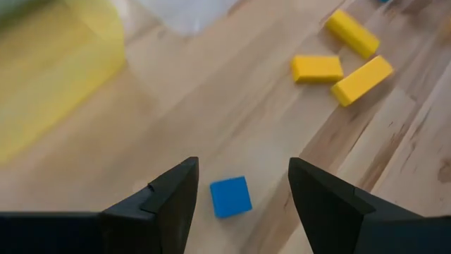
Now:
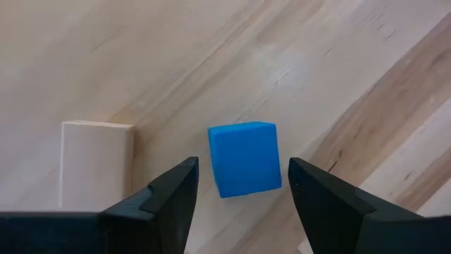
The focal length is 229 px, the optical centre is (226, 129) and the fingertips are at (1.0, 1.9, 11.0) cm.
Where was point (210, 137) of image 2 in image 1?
[211, 189]
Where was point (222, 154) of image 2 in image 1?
[218, 194]
